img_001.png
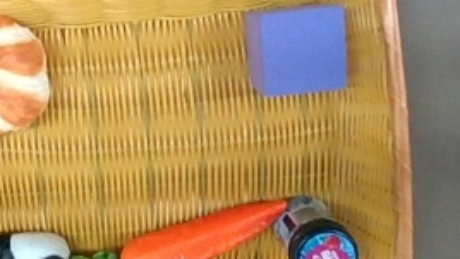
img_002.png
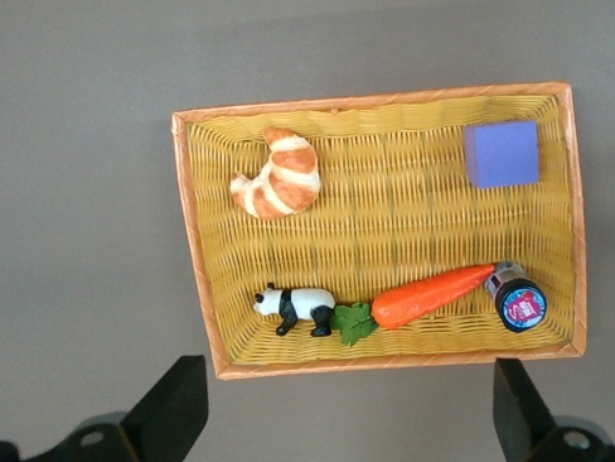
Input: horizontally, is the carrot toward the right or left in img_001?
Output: left
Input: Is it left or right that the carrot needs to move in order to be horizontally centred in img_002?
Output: left
